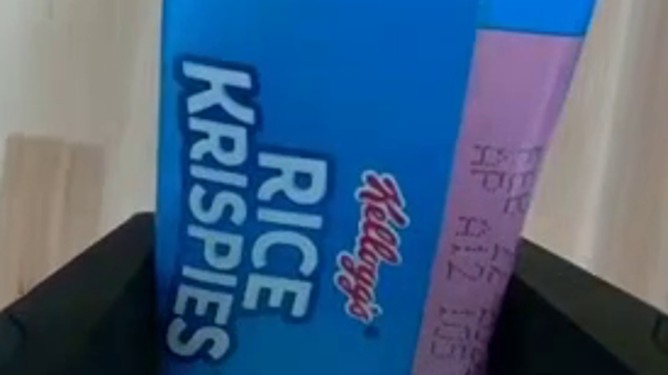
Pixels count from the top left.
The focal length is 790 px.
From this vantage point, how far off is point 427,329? 8.9 centimetres
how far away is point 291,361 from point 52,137 21.7 centimetres
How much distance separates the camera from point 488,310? 8.9 centimetres
